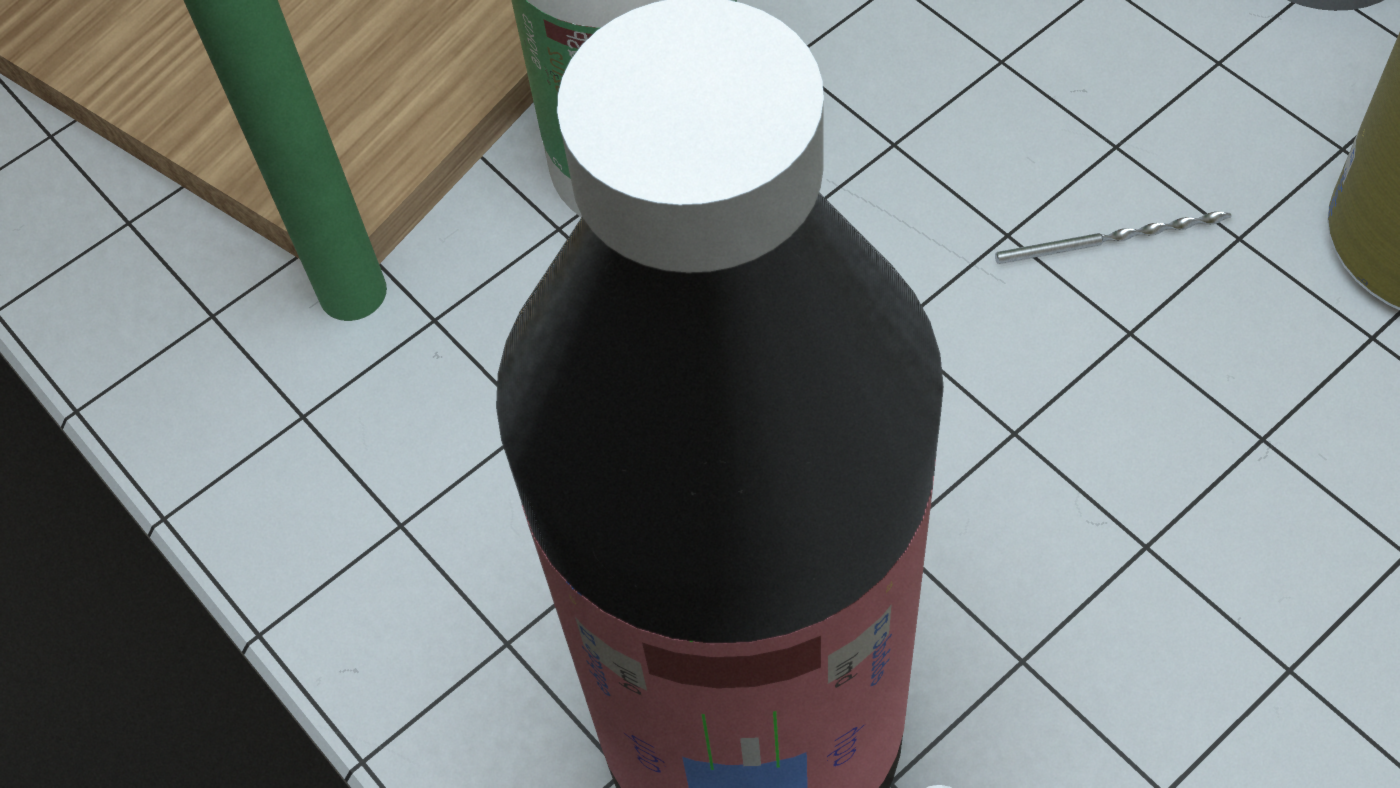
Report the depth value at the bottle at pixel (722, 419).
Approx. 218 millimeters
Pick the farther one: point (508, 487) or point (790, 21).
Point (790, 21)
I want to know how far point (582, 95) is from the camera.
Approx. 197 millimeters
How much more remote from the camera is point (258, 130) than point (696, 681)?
Approx. 103 millimeters
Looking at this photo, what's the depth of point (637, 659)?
Approx. 264 millimeters
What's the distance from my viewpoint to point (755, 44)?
Approx. 199 millimeters
